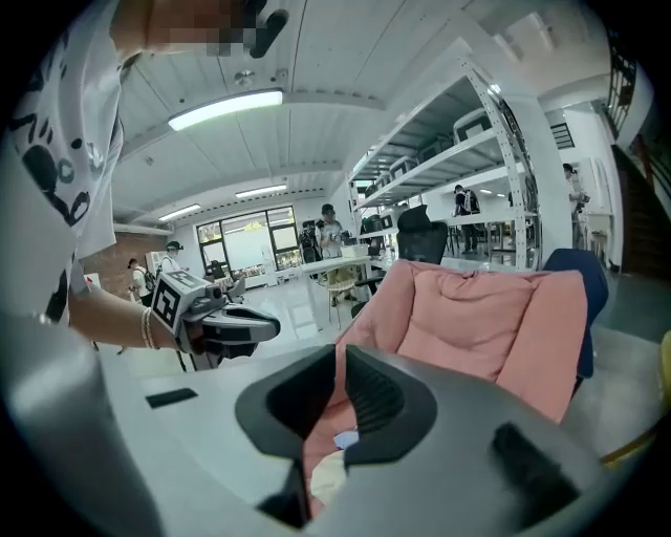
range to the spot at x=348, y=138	2.55 metres
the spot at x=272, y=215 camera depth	4.82 metres
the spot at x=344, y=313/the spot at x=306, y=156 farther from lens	the spot at x=306, y=156
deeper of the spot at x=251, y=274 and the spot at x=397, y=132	the spot at x=251, y=274
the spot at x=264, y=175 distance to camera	3.04 metres
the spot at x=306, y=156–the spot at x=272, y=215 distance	2.47 metres
